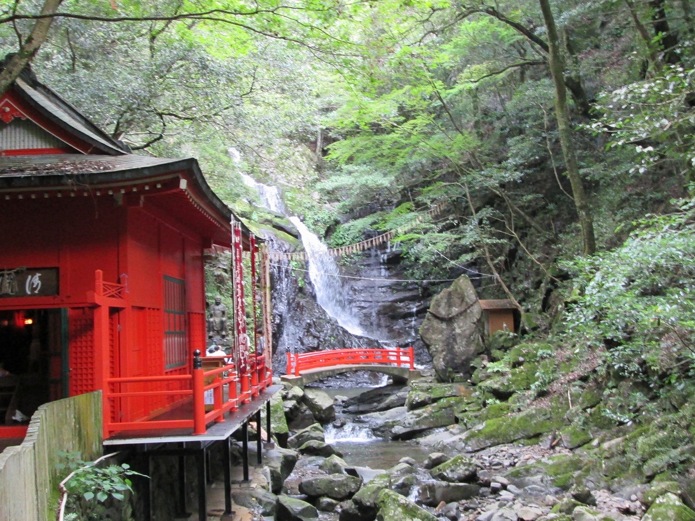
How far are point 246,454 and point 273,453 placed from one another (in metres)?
2.45

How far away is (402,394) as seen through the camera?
817 inches

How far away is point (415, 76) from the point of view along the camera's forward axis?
1621 centimetres

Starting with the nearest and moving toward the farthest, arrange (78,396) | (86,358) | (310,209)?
(78,396) → (86,358) → (310,209)

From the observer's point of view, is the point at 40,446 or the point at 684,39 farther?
the point at 684,39

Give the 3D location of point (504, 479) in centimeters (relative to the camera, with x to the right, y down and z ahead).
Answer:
(298, 416, 1090)

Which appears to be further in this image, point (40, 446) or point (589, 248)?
point (589, 248)

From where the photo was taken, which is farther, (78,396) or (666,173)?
(666,173)

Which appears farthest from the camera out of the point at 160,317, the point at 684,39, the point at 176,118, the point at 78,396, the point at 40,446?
the point at 176,118

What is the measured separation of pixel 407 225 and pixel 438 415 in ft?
21.8

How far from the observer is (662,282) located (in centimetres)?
797

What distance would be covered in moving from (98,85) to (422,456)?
37.6ft

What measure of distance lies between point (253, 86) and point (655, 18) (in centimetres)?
945

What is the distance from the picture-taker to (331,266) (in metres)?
28.5

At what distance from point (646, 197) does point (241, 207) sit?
1324cm

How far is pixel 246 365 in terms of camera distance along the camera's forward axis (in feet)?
32.1

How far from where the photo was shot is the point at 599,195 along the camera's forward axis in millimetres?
17640

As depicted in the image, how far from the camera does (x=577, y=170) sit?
44.3ft

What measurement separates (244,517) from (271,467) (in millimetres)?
2980

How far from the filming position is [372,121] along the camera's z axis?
18445 mm

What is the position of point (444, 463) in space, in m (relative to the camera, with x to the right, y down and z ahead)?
(2.03, 4.25, 12.03)

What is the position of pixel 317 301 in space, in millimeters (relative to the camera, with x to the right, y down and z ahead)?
(-1452, 1954, 27604)

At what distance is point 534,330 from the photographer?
17935mm
